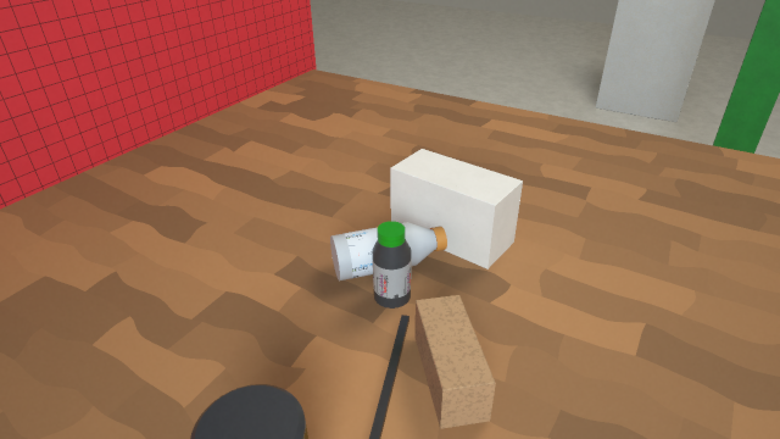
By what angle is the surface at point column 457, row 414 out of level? 90°
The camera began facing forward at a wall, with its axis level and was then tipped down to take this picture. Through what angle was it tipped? 34°
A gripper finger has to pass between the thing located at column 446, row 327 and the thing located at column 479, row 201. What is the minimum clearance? 11.4 centimetres
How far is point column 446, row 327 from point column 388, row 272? 9.9 centimetres
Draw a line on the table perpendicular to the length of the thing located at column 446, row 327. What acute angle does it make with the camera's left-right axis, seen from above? 9°
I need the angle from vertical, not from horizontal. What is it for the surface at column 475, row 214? 0°
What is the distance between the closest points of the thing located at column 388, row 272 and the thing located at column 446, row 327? 4.8 centimetres
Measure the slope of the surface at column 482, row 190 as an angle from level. 0°
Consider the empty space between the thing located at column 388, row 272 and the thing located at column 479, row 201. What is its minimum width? 8.7 centimetres
